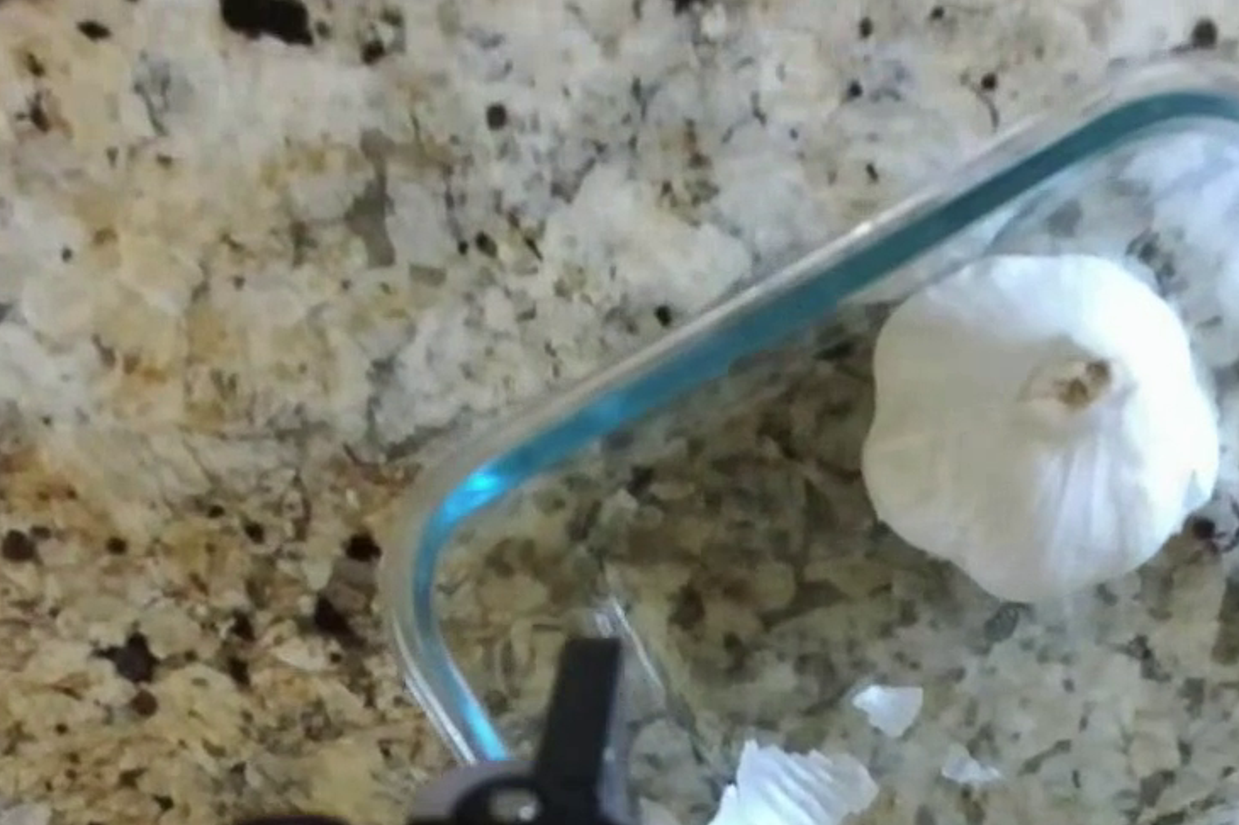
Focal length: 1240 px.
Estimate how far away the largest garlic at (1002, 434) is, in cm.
21.0
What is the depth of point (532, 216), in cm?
24.1
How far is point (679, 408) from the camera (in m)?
0.249
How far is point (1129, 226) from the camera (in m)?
0.237
